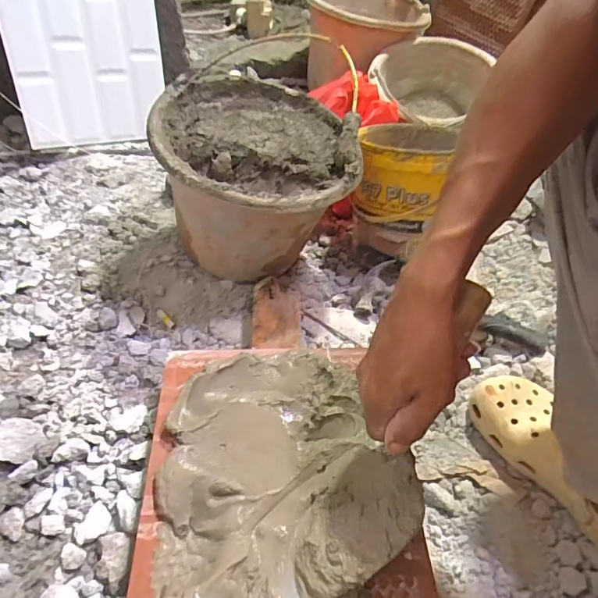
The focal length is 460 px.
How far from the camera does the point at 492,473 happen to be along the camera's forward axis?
531mm

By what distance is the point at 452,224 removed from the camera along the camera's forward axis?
321 mm

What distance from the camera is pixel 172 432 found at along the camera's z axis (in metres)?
0.446

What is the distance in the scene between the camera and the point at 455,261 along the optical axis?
31.7cm

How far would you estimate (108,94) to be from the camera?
0.867m

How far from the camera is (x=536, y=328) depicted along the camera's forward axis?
2.175ft

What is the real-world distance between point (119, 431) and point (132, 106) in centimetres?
66.7

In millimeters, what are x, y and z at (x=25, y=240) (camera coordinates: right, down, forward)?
(-435, -92, 724)

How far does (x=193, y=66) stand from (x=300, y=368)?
0.874m

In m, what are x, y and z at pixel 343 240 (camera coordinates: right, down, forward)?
(0.076, -0.100, 0.785)

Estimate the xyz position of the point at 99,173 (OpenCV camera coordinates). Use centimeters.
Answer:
(-35.9, -22.5, 82.0)

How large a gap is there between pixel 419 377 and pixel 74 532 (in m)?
0.378

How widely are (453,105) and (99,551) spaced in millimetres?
999

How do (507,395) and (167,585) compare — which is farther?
(507,395)

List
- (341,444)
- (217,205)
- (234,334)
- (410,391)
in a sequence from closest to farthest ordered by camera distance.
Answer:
(410,391) < (341,444) < (217,205) < (234,334)

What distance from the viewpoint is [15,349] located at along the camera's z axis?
23.00 inches

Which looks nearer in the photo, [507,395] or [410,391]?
[410,391]

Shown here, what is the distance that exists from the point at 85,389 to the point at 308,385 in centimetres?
28.0

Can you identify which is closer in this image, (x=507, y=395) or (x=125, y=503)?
(x=125, y=503)

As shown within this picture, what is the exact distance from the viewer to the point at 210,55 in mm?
1130

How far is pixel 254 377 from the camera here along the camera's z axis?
1.614ft

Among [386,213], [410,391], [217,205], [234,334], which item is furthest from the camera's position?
[386,213]

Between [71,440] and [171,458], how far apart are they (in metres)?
0.154
